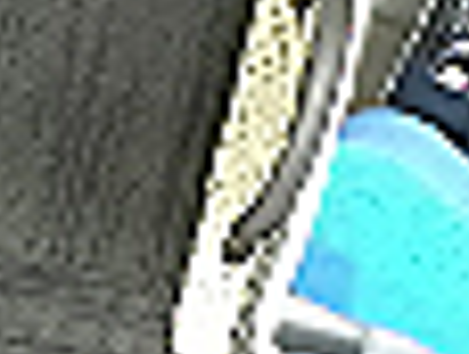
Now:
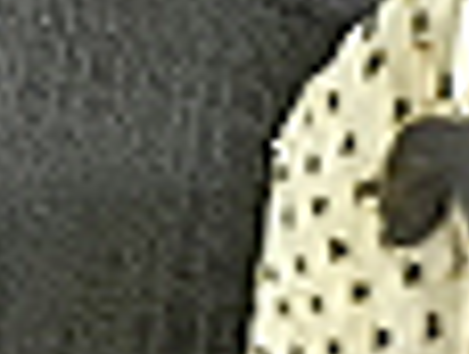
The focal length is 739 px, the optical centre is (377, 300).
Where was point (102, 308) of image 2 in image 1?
[158, 63]
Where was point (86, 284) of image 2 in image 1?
[150, 47]
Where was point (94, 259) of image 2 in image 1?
[155, 34]
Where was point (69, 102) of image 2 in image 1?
out of view
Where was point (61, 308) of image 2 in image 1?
[135, 59]
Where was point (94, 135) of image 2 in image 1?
out of view
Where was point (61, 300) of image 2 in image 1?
[136, 54]
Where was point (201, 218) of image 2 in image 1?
[218, 20]
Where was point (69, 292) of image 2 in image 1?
[140, 50]
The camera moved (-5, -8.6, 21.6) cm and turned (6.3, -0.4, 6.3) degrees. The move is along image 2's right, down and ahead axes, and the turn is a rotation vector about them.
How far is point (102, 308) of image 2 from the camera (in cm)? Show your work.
In image 1: (158, 63)
Lens distortion: small
Without the rotation = (158, 63) rotated by (-6.3, 0.4, -6.3) degrees = (150, 174)
Parallax in y = 174 − 308 = -134 px
Pixels from centre = 174 − 300 = -126 px
Depth = (focal length × move down − pixels from centre × move ahead) / parallax = (739 × (-8.6) − (-126) × 21.6) / (-134) = (-6355.4 − (-2721.6)) / (-134) = -3633.8 / (-134) = 27.1 cm
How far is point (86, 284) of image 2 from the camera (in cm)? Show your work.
In image 1: (150, 47)
Lens distortion: small
Without the rotation = (150, 47) rotated by (-6.3, 0.4, -6.3) degrees = (141, 160)
Parallax in y = 160 − 284 = -124 px
Pixels from centre = 160 − 300 = -140 px
Depth = (focal length × move down − pixels from centre × move ahead) / parallax = (739 × (-8.6) − (-140) × 21.6) / (-124) = (-6355.4 − (-3024)) / (-124) = -3331.4 / (-124) = 26.9 cm
